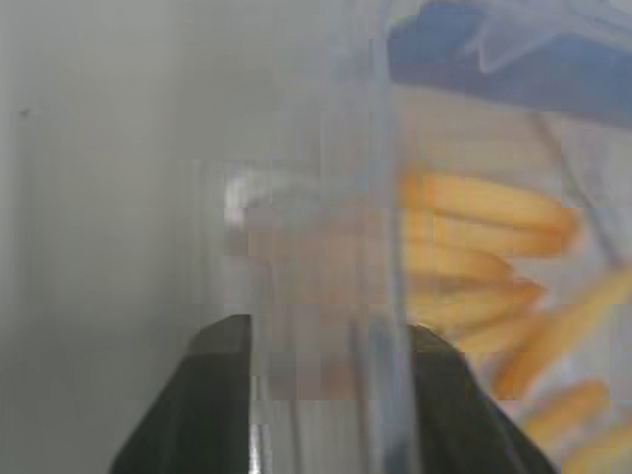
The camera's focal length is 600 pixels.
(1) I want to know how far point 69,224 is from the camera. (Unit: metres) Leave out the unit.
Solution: 0.110
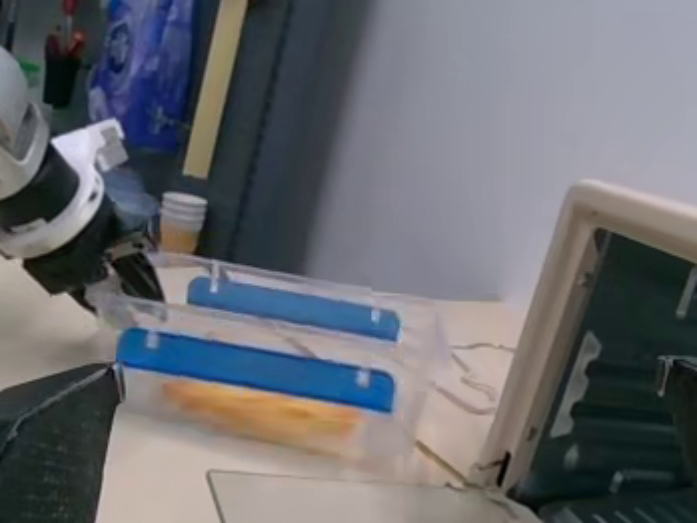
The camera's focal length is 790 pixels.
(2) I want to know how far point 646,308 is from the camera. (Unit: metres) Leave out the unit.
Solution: 0.374
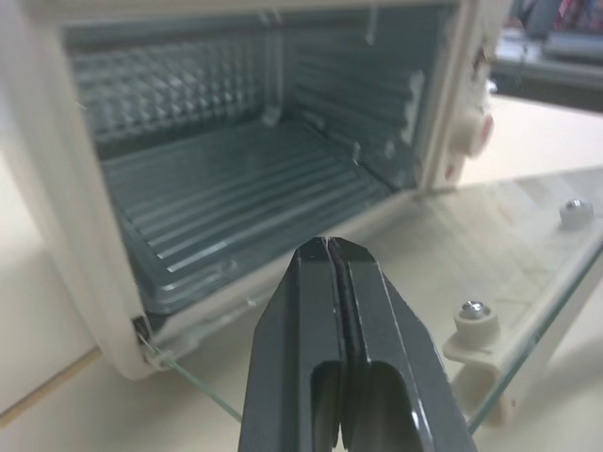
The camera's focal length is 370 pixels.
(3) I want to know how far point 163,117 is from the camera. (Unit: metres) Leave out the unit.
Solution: 0.354
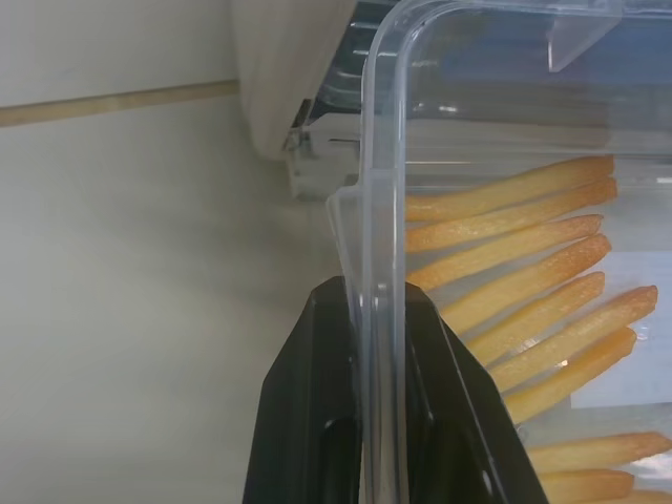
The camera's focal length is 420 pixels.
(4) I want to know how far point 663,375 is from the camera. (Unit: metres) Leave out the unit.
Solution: 0.130
